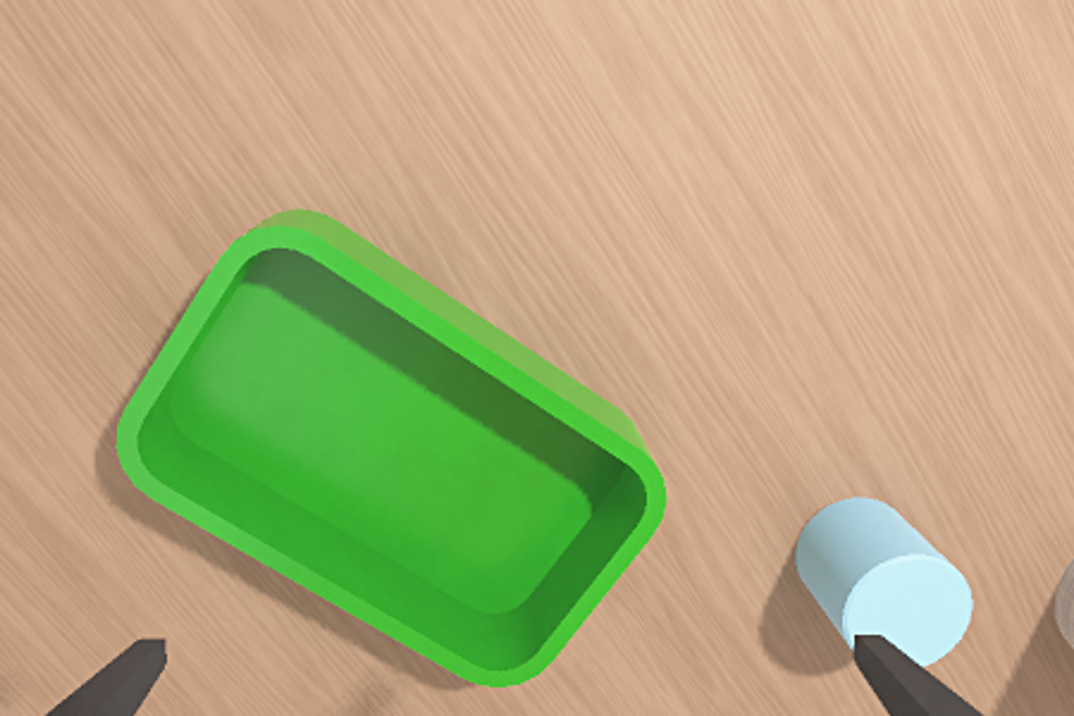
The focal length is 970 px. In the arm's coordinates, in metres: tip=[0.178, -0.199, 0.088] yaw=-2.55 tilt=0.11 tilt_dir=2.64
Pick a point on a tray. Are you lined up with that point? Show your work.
Tray: at (392, 452)
Going straight down, the gripper lands at: (479, 361)
Gap right in the image ≈ -0.031 m
Gap up in the image ≈ -0.044 m
Image right, in the arm's axes = (cos(yaw), sin(yaw)) = (cos(-2.55), sin(-2.55)) = (-0.830, -0.558)
Image up, in the arm's axes = (-sin(yaw), cos(yaw)) = (0.558, -0.830)
Move = gap right × image right + gap up × image up = -0.031 × (-0.830, -0.558) + (-0.044) × (0.558, -0.830) = (0.001, 0.054) m
New position = tip + move = (0.178, -0.199) + (0.001, 0.054) = (0.179, -0.145) m
Length of the move = √(0.001² + 0.054²) = 0.054 m
Lined up (within 0.02 m)? 0.054 ≥ 0.02, so no
